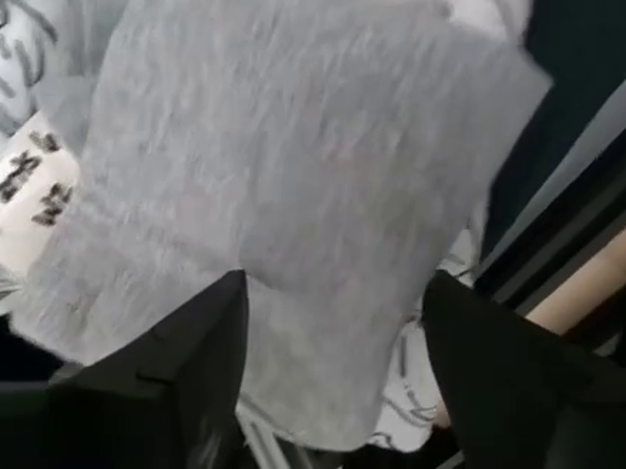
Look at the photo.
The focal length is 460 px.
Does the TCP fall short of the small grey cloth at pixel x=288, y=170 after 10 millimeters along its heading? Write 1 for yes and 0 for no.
1
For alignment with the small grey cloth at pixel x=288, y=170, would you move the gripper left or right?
left
